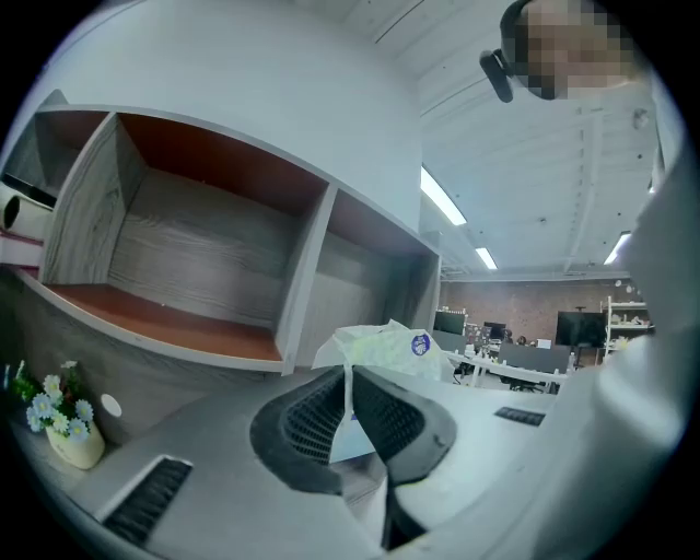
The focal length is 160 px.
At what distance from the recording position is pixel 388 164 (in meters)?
0.44

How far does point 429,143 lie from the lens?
4.721 feet

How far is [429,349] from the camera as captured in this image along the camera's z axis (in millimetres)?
148

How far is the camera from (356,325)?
0.36 meters

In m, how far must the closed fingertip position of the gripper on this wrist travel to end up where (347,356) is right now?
0.01

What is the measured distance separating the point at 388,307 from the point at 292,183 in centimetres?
33.2

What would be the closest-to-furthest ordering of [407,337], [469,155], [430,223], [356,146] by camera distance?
[407,337] → [356,146] → [469,155] → [430,223]

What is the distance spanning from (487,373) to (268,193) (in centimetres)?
445.7

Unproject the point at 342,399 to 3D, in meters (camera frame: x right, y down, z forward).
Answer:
(-0.006, 0.082, 0.097)

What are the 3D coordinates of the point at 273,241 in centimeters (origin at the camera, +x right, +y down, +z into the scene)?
(-13.7, -6.8, 27.0)

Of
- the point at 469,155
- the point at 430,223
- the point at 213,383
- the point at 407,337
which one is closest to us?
the point at 407,337

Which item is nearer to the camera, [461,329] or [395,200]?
[395,200]

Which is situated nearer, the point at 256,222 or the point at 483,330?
the point at 256,222

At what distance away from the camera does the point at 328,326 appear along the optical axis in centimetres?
32.3

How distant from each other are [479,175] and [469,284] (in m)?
3.65

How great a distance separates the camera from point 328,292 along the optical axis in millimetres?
325

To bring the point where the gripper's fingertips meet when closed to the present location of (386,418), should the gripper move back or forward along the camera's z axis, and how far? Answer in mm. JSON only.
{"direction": "back", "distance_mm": 39}

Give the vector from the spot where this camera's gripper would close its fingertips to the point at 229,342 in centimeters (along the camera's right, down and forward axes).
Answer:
(-14.3, 1.6, 4.0)

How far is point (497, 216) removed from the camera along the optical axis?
2.11 m

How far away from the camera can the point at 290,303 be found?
17.7 cm

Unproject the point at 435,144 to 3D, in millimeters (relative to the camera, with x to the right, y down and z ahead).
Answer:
(942, -1515, 1425)

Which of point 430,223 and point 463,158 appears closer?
point 463,158

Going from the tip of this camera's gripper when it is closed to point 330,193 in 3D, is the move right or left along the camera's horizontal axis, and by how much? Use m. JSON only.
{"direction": "left", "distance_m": 0.033}

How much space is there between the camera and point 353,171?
0.37 metres

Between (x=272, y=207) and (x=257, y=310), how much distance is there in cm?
18.0

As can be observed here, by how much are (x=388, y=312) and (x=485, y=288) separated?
5.11m

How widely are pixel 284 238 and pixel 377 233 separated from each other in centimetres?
16.8
